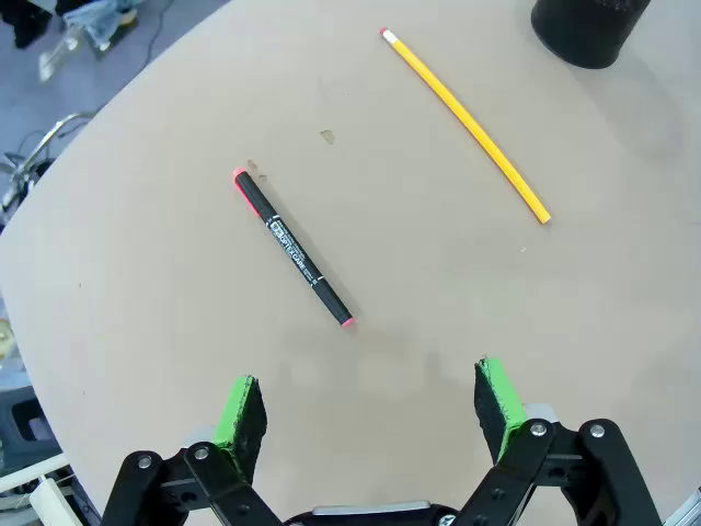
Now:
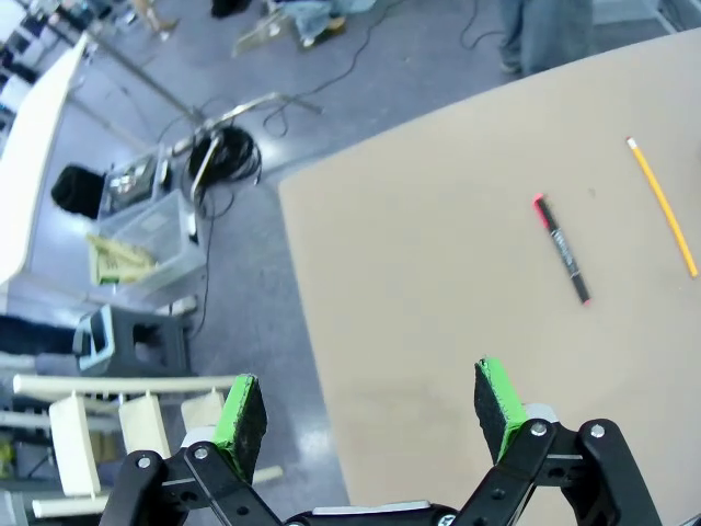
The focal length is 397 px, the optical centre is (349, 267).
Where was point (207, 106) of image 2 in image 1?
[23, 146]
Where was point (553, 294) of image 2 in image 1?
[292, 322]
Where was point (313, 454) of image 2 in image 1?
hidden
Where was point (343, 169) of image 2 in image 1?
[33, 214]
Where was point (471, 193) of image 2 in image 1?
[154, 198]
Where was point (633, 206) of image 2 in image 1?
[406, 135]
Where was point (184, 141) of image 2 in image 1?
[10, 193]
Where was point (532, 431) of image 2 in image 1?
on the gripper
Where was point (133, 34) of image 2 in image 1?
out of view
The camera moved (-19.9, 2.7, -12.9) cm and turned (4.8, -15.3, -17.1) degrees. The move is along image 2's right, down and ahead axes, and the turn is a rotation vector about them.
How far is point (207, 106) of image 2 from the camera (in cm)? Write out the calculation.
Same point in image 1: (23, 146)
Lens distortion: too large to triangulate
Depth by eye ≈ 215.1 cm
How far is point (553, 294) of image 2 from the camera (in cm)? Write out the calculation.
Same point in image 1: (292, 322)
Lens distortion: too large to triangulate
Depth by eye ≈ 38.4 cm
